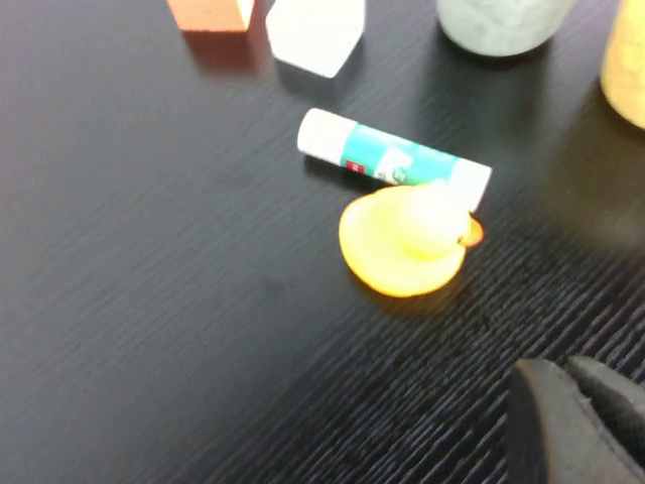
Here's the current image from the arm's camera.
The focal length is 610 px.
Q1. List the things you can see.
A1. Rubber duck, glue stick, orange block, white block, whitish round object, yellow object, gripper, dark table

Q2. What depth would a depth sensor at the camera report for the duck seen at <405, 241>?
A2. 213 mm

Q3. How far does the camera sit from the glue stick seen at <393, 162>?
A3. 242 mm

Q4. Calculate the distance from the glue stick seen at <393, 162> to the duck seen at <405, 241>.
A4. 42 mm

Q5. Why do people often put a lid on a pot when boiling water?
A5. A lid keeps the heat in, so the water boils faster.

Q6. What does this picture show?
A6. A yellow toy duck sits beside a white and teal tube on a dark, wood-grained surface, with a few other objects along the top and right edges.

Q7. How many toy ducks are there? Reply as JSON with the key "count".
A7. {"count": 1}

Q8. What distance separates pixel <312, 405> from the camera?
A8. 220 mm

